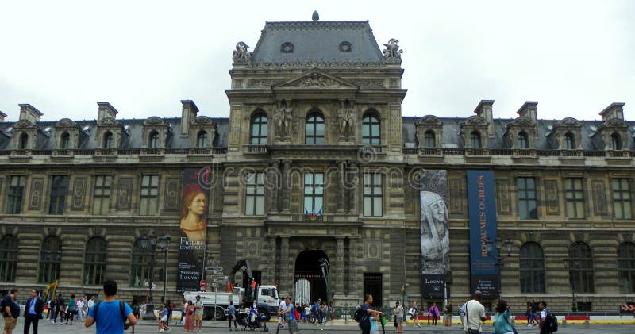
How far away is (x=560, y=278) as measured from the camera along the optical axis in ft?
143

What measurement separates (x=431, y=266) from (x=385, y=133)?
1091 centimetres

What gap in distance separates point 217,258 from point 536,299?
80.9 feet

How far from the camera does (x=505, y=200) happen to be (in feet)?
148

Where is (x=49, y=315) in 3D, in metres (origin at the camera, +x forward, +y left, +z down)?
(38.88, 18.45, 10.22)

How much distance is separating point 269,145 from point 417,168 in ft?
39.3

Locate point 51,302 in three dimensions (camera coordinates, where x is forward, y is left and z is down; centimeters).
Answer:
(3456, 1625, 831)

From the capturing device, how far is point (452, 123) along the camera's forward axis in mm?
50688

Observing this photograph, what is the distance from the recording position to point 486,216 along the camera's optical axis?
43875 millimetres

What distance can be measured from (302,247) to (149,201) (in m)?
13.8

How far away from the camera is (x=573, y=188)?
1802 inches

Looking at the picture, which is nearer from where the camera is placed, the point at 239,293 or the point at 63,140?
the point at 239,293

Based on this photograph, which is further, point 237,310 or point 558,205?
point 558,205

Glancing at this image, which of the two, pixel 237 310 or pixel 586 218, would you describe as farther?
pixel 586 218

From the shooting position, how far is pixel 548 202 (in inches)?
1778

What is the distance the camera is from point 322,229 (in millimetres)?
42281

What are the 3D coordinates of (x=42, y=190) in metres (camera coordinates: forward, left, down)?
(48.16, 23.46, 1.96)

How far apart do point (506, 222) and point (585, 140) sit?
1209cm

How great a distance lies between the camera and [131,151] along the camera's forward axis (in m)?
47.8

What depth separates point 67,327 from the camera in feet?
95.5

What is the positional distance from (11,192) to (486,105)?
42233mm
